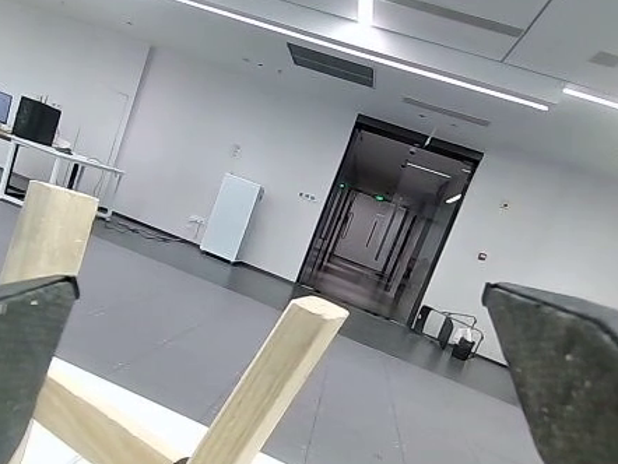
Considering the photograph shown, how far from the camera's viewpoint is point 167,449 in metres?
0.192

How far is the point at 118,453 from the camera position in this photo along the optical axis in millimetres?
190

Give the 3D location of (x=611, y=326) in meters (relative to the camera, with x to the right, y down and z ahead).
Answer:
(0.042, 0.013, 0.061)

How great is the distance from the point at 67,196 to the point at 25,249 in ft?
0.120

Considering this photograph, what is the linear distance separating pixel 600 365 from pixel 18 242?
0.851 feet

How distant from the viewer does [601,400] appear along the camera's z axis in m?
0.060

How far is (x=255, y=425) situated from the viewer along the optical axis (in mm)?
167

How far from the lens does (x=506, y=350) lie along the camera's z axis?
0.086 metres

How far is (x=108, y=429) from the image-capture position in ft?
0.635

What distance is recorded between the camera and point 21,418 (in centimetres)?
7.2

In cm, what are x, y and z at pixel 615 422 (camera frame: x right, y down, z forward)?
(4.1, 2.6, 5.8)

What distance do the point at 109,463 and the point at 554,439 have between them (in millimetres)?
196

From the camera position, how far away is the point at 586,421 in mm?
63

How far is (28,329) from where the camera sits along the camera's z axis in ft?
0.239

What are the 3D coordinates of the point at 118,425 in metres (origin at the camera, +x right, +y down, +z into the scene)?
(-0.092, 0.093, 0.193)
